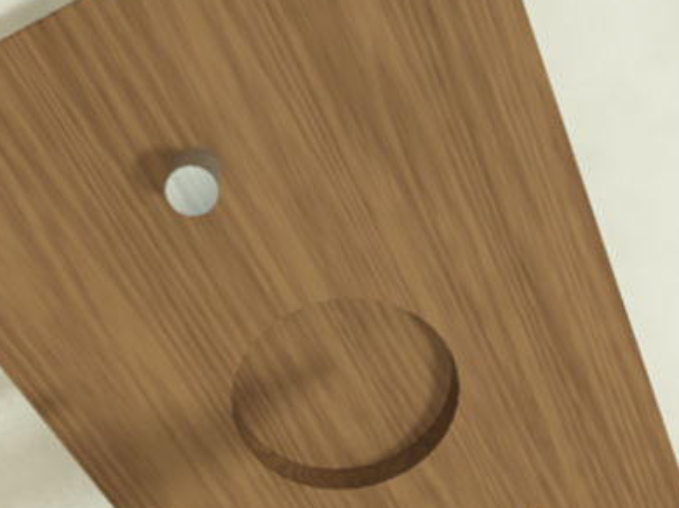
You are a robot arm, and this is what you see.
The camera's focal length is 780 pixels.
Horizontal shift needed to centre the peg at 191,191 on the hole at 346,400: 6 centimetres
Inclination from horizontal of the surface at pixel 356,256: 0°
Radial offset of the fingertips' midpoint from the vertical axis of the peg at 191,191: 6 centimetres
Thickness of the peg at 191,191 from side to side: 1 centimetre
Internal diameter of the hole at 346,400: 5 centimetres
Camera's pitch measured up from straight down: 24°
